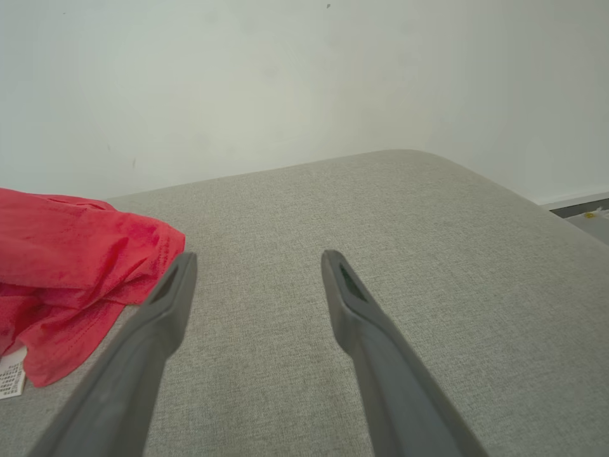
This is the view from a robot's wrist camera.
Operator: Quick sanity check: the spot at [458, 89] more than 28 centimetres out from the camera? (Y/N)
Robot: Y
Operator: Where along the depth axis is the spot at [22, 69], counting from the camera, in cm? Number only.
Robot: 44.3
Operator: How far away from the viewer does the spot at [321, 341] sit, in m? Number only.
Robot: 0.191
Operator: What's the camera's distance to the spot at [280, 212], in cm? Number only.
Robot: 32.3
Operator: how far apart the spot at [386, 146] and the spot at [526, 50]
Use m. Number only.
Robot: 0.297
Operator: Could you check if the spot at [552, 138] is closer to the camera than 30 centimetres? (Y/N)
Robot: N
